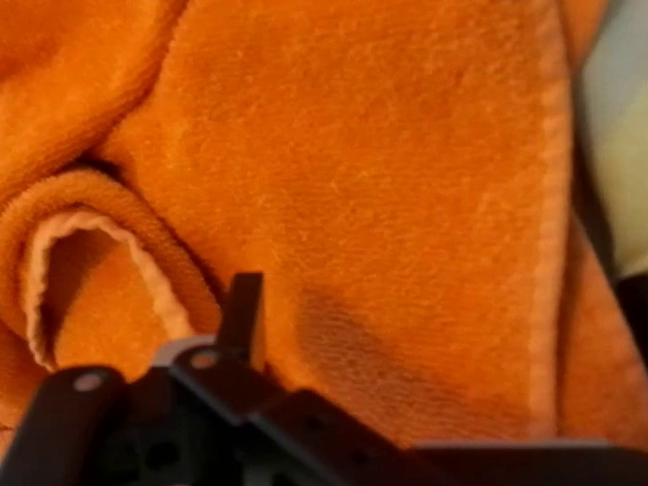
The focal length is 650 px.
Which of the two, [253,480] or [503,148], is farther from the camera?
[503,148]

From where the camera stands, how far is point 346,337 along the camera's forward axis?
16.9 cm

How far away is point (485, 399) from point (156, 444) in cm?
7.3

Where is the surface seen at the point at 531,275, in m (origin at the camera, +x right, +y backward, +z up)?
(0.044, -0.138, -0.007)

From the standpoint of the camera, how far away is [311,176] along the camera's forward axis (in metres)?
0.172

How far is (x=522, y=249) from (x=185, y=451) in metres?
0.080

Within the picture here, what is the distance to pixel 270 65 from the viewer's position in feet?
0.568

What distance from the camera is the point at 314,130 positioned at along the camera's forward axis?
17.1 centimetres

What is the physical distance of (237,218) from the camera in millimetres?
184

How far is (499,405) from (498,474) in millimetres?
55

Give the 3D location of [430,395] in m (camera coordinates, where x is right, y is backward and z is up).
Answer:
(0.025, -0.156, -0.036)

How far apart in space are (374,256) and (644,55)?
7.4cm

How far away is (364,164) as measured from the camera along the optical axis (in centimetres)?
16.6

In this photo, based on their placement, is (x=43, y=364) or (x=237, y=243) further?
(x=43, y=364)

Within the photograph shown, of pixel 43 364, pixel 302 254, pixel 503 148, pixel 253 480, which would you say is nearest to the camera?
pixel 253 480

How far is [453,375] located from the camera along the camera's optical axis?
0.152 metres

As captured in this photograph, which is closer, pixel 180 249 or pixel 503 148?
pixel 503 148

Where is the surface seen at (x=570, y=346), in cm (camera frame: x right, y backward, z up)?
(5.2, -14.0, -2.2)

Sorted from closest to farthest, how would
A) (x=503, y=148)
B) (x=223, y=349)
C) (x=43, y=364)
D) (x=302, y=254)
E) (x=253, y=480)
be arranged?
1. (x=253, y=480)
2. (x=223, y=349)
3. (x=503, y=148)
4. (x=302, y=254)
5. (x=43, y=364)

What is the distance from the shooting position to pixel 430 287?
156 mm

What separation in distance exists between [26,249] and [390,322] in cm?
13.4

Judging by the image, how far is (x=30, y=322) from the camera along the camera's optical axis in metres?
0.230
